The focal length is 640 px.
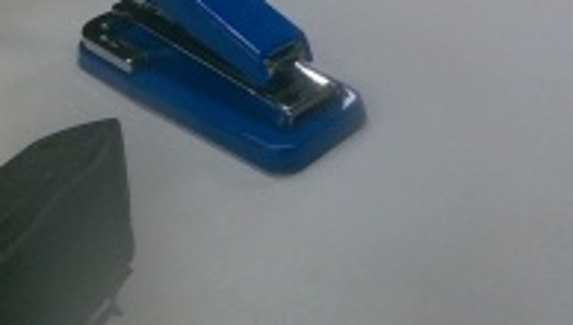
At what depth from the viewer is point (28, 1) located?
13.90 inches

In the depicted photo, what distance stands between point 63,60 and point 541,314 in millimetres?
229

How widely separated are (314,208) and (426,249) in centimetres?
3.9

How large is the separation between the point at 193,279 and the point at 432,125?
105 mm

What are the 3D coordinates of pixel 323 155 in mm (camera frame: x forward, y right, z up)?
(232, 14, 3)

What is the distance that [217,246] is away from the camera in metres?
0.202

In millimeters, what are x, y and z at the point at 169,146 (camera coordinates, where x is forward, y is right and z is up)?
(243, -42, 7)

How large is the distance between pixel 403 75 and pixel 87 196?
207 mm

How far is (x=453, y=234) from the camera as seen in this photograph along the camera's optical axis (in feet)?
0.645

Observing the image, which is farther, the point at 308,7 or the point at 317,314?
the point at 308,7

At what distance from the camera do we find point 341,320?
6.96 inches

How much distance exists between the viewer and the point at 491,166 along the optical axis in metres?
0.219

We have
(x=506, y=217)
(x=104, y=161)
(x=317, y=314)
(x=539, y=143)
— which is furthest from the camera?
(x=539, y=143)

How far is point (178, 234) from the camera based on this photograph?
20.8 centimetres

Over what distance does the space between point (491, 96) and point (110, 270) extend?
19.9 cm

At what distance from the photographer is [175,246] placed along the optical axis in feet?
0.668

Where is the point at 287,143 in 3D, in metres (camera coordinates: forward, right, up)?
(0.222, 0.001, 0.007)

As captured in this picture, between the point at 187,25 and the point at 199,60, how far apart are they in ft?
0.053

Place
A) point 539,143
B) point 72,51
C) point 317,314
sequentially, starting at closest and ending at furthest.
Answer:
point 317,314 < point 539,143 < point 72,51

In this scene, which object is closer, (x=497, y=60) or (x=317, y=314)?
(x=317, y=314)

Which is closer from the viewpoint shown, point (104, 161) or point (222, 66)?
point (104, 161)

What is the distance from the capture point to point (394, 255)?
192 millimetres

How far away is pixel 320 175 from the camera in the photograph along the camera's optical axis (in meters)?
0.223
